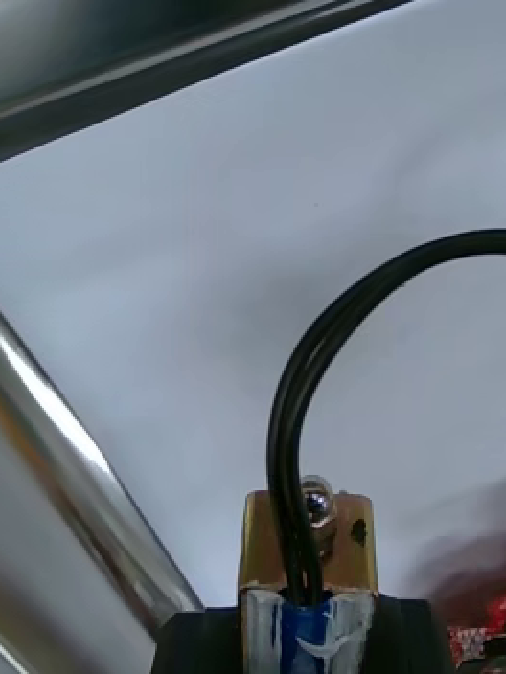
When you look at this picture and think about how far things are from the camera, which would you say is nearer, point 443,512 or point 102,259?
It looks like point 102,259 is nearer.
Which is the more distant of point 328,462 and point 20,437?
The more distant is point 328,462.
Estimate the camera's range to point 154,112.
Somewhere near 10.2 cm.
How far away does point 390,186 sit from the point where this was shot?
It's roughly 11.3 cm from the lens.
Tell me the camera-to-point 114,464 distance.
Estimated at 13.9 cm.
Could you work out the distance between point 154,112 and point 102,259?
Looks like 2.5 cm.
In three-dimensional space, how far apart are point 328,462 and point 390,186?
That's roughly 5.7 cm.
